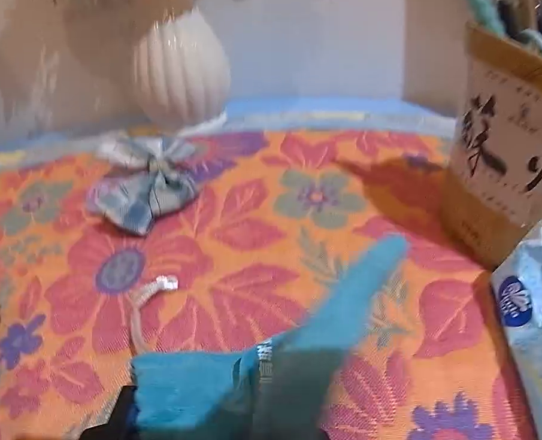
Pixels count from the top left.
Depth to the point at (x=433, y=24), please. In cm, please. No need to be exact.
Maybe 36 cm.
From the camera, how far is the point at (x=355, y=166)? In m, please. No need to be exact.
Estimated at 0.27 m.
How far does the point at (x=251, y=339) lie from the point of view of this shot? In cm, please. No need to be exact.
It's about 15 cm away.
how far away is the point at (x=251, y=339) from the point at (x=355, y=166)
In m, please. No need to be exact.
My estimate is 0.16 m.
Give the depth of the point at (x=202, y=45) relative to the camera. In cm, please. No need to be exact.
Roughly 30 cm from the viewpoint.
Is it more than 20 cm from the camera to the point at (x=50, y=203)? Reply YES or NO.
YES
